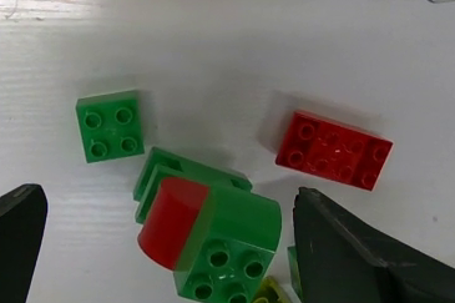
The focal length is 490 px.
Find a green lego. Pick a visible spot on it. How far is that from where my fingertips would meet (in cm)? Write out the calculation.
Where the fingertips would meet: pixel (160, 199), depth ≈ 14.9 cm
Green lego: pixel (110, 124), depth ≈ 25.6 cm
Forward = object depth - fingertip depth = 25.6 - 14.9 = 10.7 cm
Right of the fingertips ≈ -3.1 cm
Down from the fingertips ≈ -2.7 cm
Distance = √(forward² + right² + down²) = √(10.7² + (-3.1)² + (-2.7)²) = 11.5 cm
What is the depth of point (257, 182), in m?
0.298
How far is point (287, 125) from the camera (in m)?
0.289
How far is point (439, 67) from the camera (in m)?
0.292
